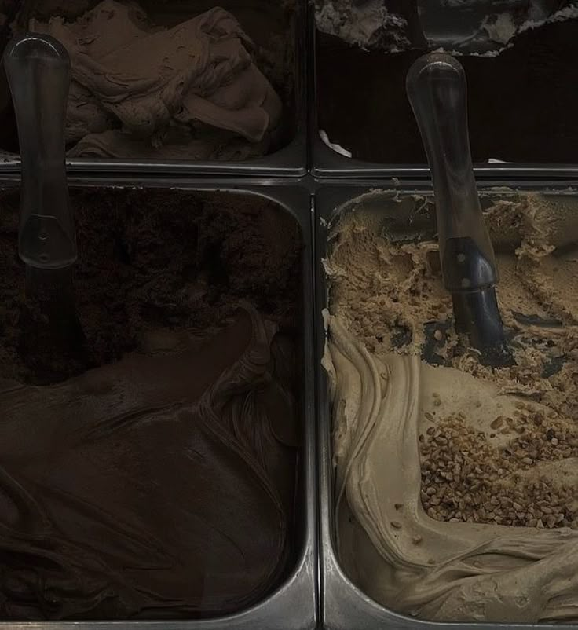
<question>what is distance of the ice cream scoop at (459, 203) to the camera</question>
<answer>61.2 cm</answer>
